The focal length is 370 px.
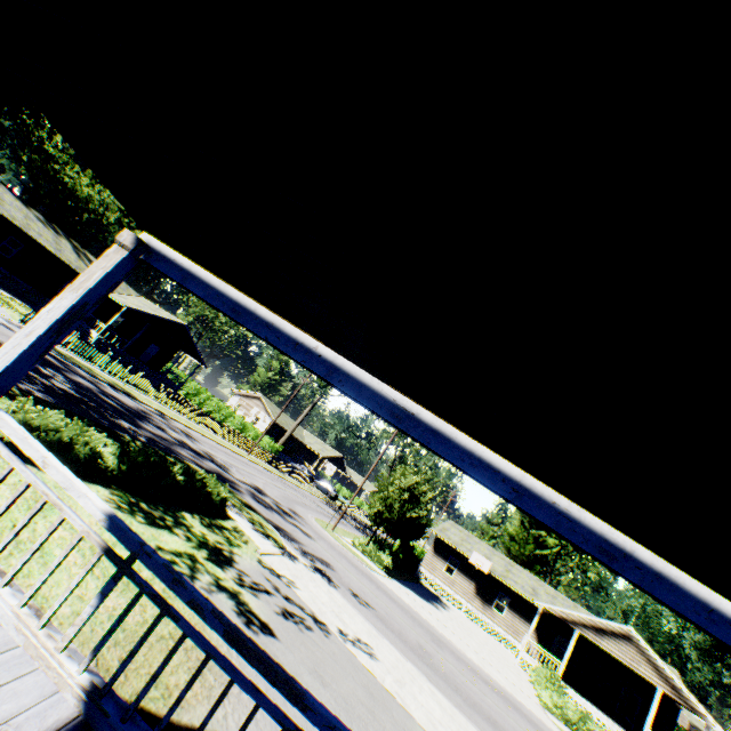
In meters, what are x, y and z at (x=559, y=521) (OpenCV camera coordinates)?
(1.68, 1.35, 3.17)

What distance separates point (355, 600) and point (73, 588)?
13544mm

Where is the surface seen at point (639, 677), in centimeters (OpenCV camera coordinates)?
(2064, 2357, 2758)

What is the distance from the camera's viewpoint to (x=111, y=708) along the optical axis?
2818 mm

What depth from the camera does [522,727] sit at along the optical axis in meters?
13.8

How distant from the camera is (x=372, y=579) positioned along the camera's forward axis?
20359mm

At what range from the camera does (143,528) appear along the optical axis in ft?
27.3

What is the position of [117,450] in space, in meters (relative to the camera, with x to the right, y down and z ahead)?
(-6.63, 2.27, 9.75)

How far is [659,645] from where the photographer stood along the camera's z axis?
61.0 m

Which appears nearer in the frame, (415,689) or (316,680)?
(316,680)

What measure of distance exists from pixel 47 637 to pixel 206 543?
7.56m

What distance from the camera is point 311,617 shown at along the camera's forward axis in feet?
32.9

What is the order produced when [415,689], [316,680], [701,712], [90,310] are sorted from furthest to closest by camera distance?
[701,712], [415,689], [316,680], [90,310]

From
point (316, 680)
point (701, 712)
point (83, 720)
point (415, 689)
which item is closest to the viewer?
point (83, 720)

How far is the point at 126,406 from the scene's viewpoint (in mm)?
19031

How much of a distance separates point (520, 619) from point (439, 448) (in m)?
37.4

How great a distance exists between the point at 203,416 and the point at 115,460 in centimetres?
2300

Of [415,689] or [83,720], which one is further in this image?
[415,689]

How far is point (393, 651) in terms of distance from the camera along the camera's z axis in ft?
38.4

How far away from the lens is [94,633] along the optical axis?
4.84 metres

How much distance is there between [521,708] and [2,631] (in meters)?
20.9

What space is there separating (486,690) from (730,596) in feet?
55.6
